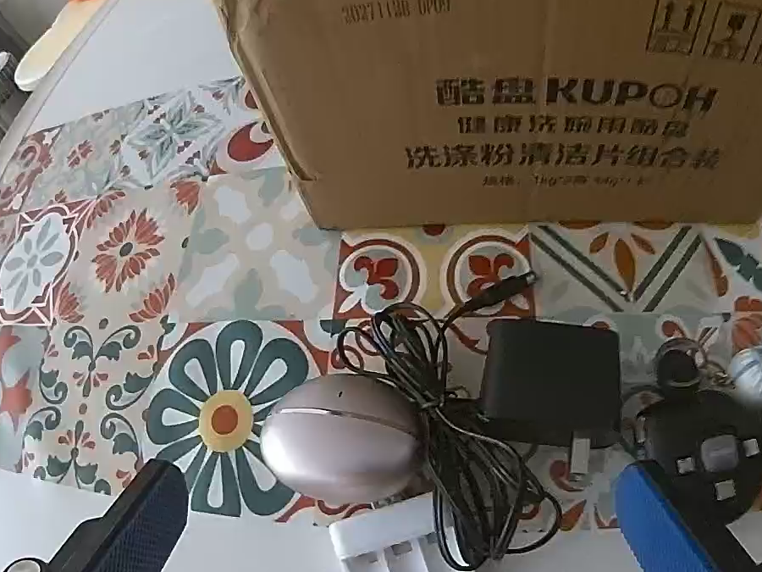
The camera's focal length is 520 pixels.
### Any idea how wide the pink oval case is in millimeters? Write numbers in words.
Sixty millimetres

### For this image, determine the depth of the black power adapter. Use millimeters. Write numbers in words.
One hundred eighty millimetres

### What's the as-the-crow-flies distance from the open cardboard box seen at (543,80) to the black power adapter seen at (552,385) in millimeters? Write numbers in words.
One hundred eight millimetres

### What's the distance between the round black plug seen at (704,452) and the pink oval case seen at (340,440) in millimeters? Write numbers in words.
One hundred thirty-two millimetres

